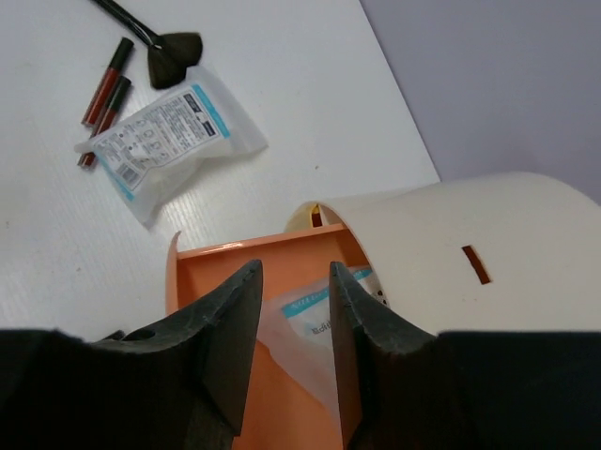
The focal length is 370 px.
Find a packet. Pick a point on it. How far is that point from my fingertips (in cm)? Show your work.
Where the fingertips would meet: at (294, 269), depth ≈ 14.9 cm
Packet: at (151, 152), depth ≈ 34.0 cm
Forward = object depth - fingertip depth = 34.0 - 14.9 = 19.1 cm
Right of the fingertips ≈ -14.0 cm
Down from the fingertips ≈ -8.4 cm
Distance = √(forward² + right² + down²) = √(19.1² + (-14.0)² + (-8.4)²) = 25.1 cm
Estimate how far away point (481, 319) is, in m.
0.178
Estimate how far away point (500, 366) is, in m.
0.032
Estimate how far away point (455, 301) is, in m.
0.179
